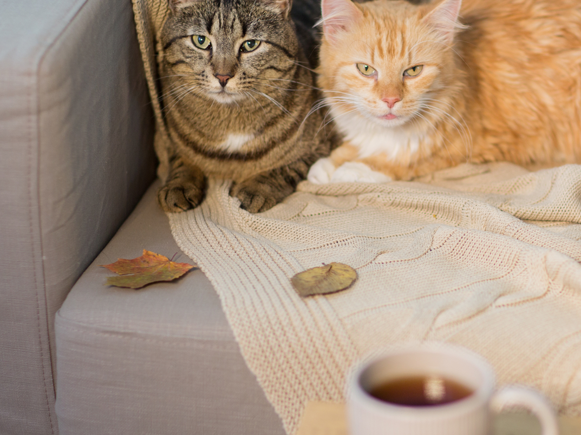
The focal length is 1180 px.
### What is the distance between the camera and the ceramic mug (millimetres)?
696

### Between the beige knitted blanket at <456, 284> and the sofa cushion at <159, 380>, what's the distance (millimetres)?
274

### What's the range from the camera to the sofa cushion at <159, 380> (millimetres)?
1013

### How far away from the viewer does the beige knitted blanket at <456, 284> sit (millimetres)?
1065

